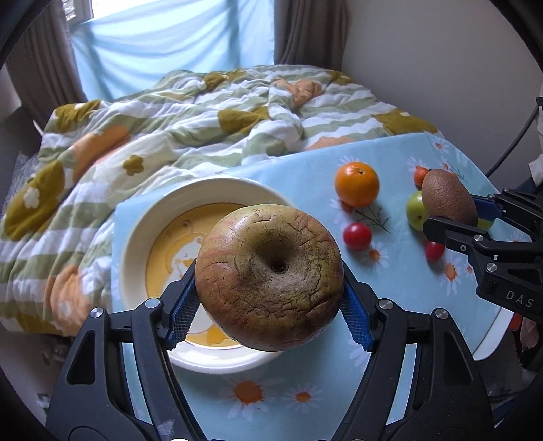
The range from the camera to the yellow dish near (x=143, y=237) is 199mm.
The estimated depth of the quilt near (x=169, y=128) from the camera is 621mm.
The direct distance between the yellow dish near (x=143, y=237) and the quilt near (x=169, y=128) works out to 558mm.
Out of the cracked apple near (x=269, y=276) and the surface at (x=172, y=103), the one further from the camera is the surface at (x=172, y=103).
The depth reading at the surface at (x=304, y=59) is 1138mm.
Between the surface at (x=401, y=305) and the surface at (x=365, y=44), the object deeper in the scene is the surface at (x=365, y=44).
